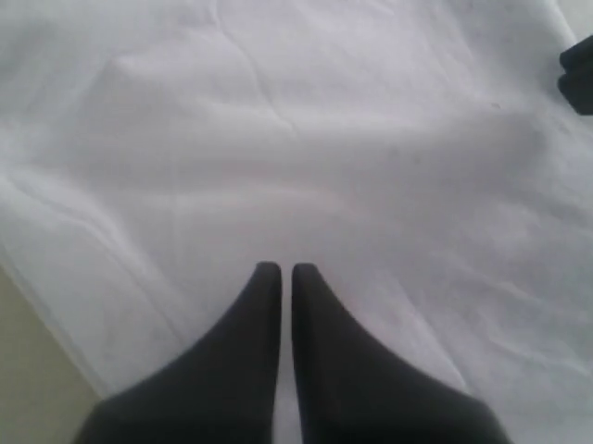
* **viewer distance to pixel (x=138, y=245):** 17 cm
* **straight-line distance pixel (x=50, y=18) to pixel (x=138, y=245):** 9 cm
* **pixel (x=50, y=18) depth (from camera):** 18 cm
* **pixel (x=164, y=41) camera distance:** 19 cm
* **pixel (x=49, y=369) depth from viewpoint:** 16 cm
